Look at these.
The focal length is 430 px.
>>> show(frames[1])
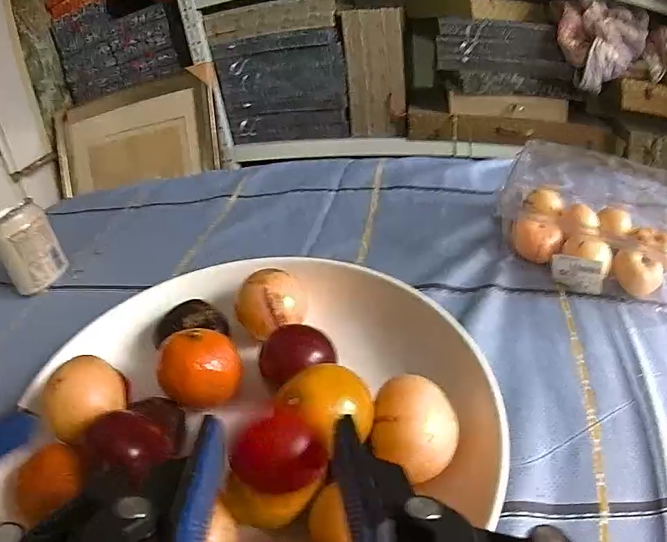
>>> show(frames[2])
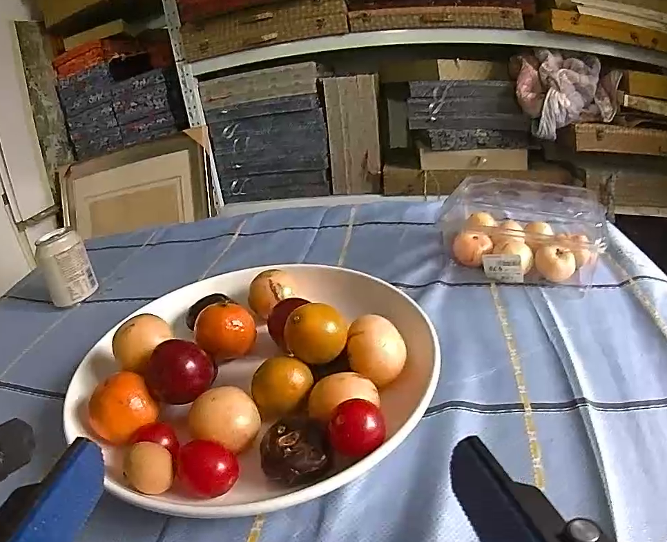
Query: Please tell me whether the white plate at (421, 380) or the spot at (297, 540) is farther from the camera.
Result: the white plate at (421, 380)
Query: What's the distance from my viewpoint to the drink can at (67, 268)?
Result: 42.8 cm
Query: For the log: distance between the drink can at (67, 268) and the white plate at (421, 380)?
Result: 41.5 cm
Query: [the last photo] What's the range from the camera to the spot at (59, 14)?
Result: 118.1 cm
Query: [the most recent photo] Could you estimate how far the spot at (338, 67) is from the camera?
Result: 129.9 cm
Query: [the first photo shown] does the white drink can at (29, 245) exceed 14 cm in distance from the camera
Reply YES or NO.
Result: YES
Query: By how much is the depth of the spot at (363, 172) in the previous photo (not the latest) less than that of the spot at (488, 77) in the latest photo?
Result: 73.7 cm
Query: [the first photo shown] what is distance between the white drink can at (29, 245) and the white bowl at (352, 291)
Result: 31.2 cm
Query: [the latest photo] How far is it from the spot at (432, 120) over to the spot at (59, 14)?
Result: 144.6 cm
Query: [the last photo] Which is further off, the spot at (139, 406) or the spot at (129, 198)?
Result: the spot at (129, 198)
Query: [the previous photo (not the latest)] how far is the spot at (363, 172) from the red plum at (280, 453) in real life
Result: 38.3 cm
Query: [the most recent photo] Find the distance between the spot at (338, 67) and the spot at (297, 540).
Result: 138.4 cm
